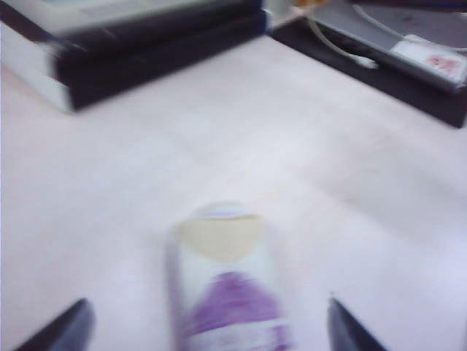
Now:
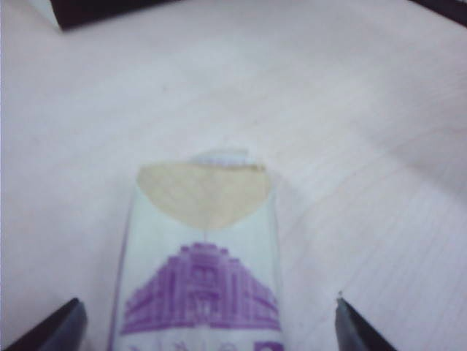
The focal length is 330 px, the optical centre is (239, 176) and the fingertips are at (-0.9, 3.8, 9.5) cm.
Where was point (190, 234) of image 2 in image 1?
[219, 265]
